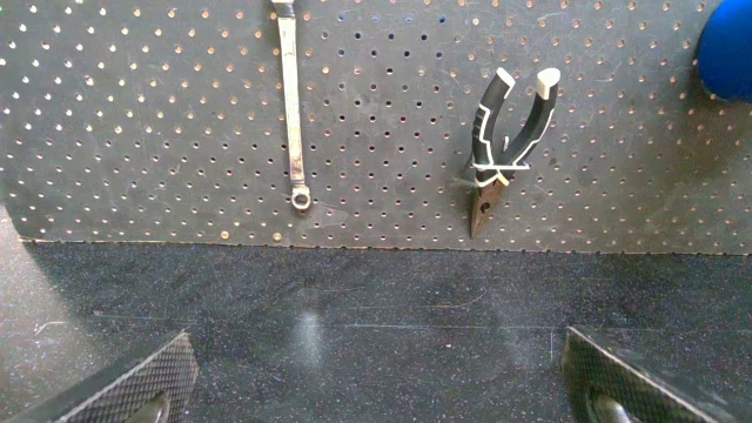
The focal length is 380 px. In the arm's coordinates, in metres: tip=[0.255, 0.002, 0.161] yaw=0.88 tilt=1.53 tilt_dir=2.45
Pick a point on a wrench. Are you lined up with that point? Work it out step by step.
Wrench: at (289, 106)
Spot straight below the gripper: below the picture
Offset right in the picture ≈ -0.082 m
Offset up in the picture ≈ 0.248 m
Picture right, in the arm's axes = (cos(yaw), sin(yaw)) = (cos(0.88), sin(0.88)) = (0.637, 0.771)
Picture up, in the arm's axes = (-sin(yaw), cos(yaw)) = (-0.771, 0.637)
Move = offset right × picture right + offset up × picture up = -0.082 × (0.637, 0.771) + 0.248 × (-0.771, 0.637) = (-0.243, 0.095) m
New position = tip + move = (0.255, 0.002) + (-0.243, 0.095) = (0.012, 0.097) m
Length of the move = √((-0.243)² + 0.095²) = 0.261 m
Lined up (within 0.02 m)? 0.261 ≥ 0.02, so no
